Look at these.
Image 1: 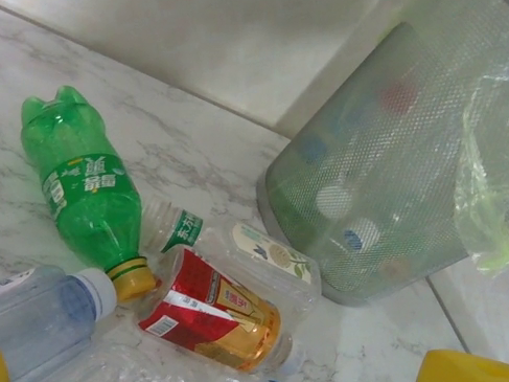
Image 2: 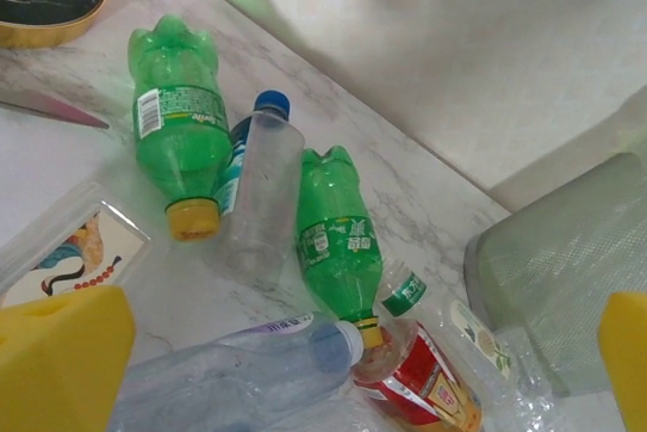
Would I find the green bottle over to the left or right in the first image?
left
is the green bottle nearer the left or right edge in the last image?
left
